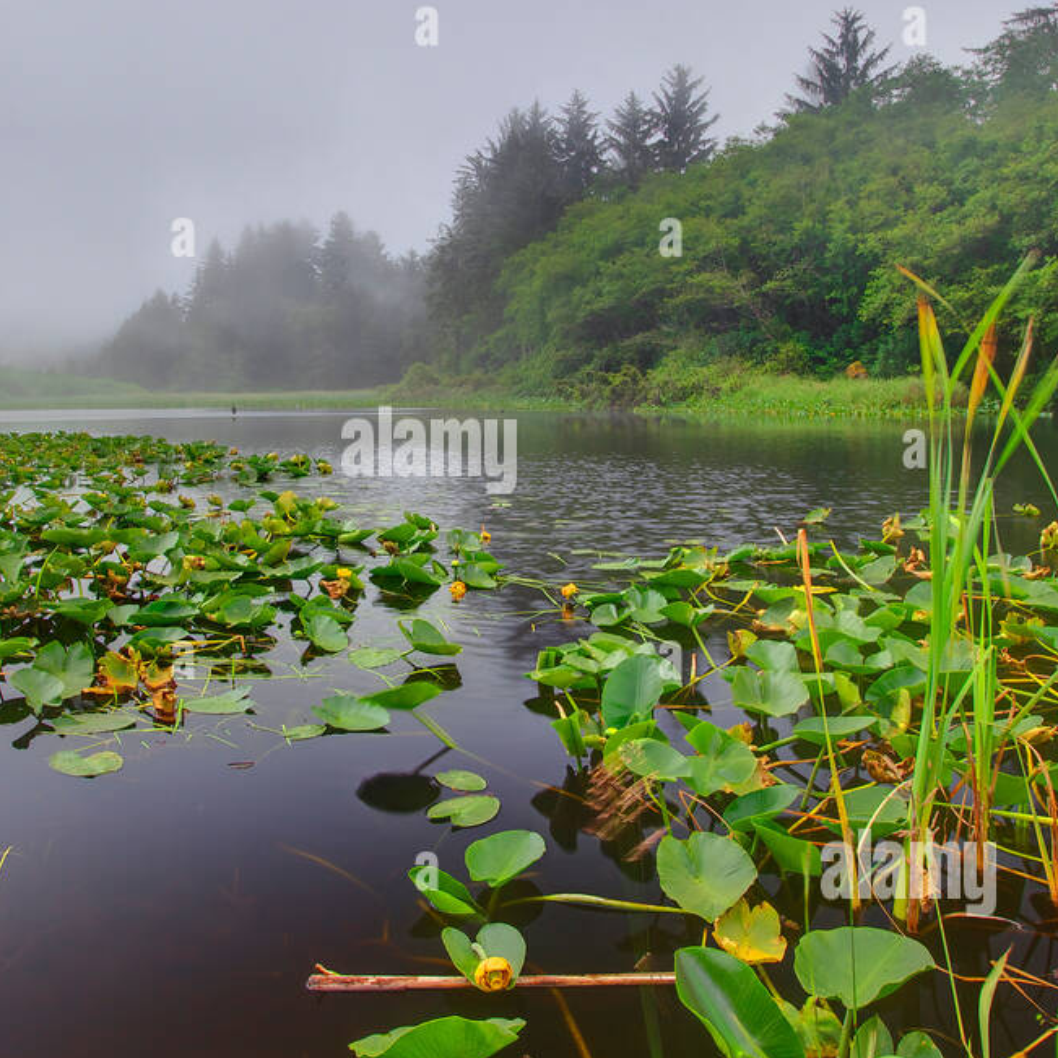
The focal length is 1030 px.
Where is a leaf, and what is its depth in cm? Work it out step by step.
Position in the image: (441, 1044)
Endpoints: (350, 1049), (522, 1029)
Span in pixels = sqrt((522 - 350)^2 + (1049 - 1029)^2) = 173 px
Physical span: about 24.0 cm
Distance from the camera = focal length * physical span / span in pixels = 1030 * 24.0 / 173 = 142.9 cm
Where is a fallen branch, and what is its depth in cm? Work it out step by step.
Position in the image: (462, 982)
Endpoints: (304, 982), (673, 979)
Span in pixels = sqrt((673 - 304)^2 + (982 - 979)^2) = 369 px
Physical span: about 53.2 cm
Distance from the camera = focal length * physical span / span in pixels = 1030 * 53.2 / 369 = 148.5 cm
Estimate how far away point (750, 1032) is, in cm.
143.0
